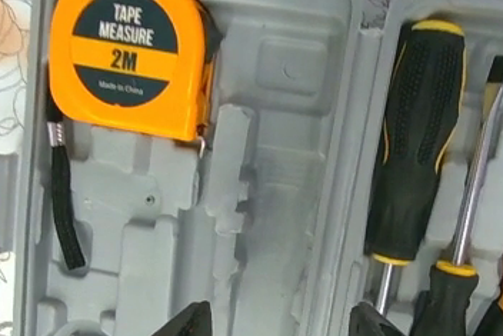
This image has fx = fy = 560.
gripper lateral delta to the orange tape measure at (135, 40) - Left 5.2 centimeters.
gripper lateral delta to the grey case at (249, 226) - Left 1.2 centimeters.
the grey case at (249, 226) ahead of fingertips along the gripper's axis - 6.7 centimeters.
